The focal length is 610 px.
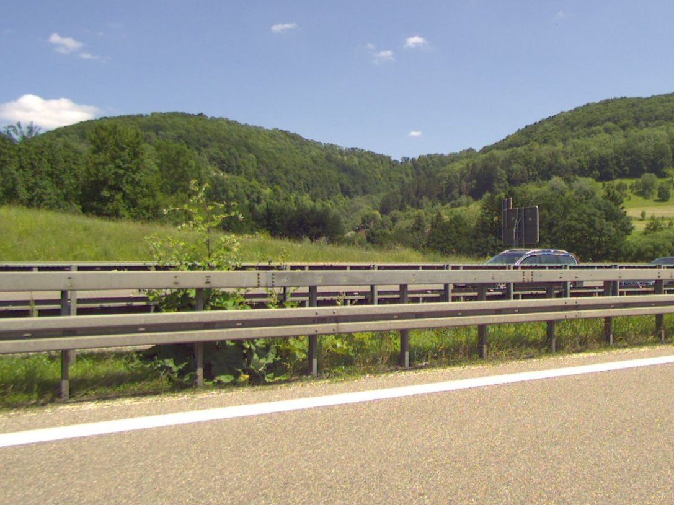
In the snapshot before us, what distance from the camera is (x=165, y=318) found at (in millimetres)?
6366

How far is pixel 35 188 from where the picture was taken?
52464 millimetres

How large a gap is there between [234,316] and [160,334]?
772 millimetres

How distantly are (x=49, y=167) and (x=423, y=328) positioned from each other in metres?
53.5

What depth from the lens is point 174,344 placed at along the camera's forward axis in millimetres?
7428

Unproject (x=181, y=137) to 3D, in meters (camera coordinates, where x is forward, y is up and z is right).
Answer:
(72.68, 12.88, -18.03)

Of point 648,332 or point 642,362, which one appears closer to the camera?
point 642,362

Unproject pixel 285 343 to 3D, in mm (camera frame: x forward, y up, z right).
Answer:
(7833, -1111, -641)

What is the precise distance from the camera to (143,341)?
20.5 ft

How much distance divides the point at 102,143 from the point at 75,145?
2.87m

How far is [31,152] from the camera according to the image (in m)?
54.4

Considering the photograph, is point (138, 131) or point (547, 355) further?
point (138, 131)

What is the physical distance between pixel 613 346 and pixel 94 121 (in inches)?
2344

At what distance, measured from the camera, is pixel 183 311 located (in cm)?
641

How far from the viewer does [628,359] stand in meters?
7.69

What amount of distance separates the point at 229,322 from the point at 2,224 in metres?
24.2

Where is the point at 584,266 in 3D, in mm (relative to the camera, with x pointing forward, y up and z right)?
(11375, -258, 4745)

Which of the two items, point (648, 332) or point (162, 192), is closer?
point (648, 332)

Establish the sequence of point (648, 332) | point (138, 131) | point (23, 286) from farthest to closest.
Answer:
point (138, 131) > point (648, 332) > point (23, 286)

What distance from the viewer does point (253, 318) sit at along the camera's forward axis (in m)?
6.84

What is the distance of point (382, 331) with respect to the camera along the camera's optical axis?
832 cm

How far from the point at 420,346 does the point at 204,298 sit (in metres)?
3.00

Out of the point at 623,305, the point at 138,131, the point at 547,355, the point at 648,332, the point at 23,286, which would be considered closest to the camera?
the point at 23,286
